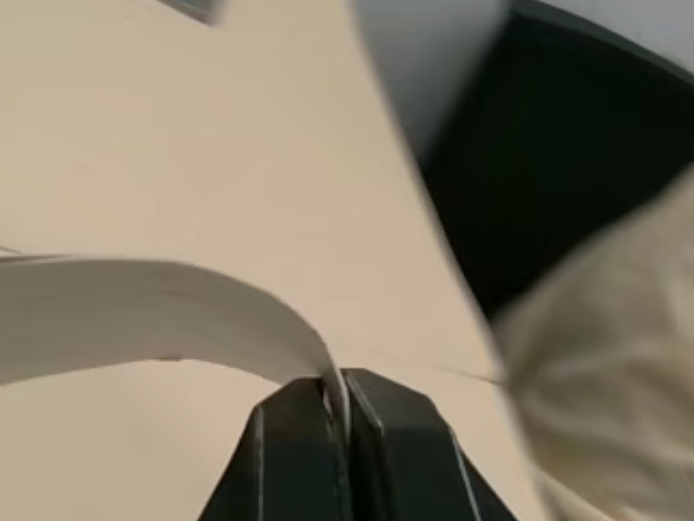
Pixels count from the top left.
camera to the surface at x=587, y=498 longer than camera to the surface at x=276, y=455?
yes
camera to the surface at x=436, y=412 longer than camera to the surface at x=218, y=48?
no
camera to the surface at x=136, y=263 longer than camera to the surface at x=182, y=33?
no
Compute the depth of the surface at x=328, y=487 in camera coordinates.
6.9 cm
